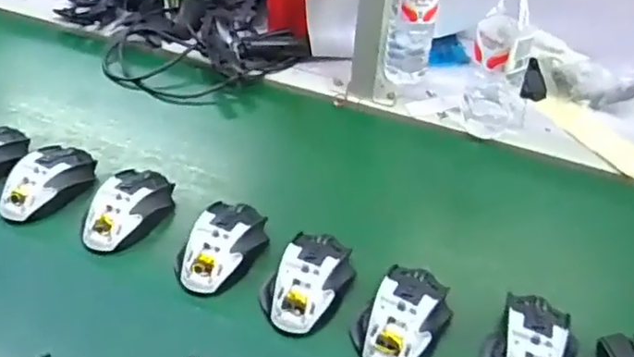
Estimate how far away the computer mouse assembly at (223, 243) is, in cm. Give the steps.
Edge pixels: (251, 206), (185, 290)
Physical size ≈ 11.0 cm
Size in the image = √((251 − 185)² + (290 − 206)²) = 107 px
Focal length ≈ 620 px
Distance from the camera = focal length × physical size / size in the image = 620 × 11.0 / 107 = 63.7 cm
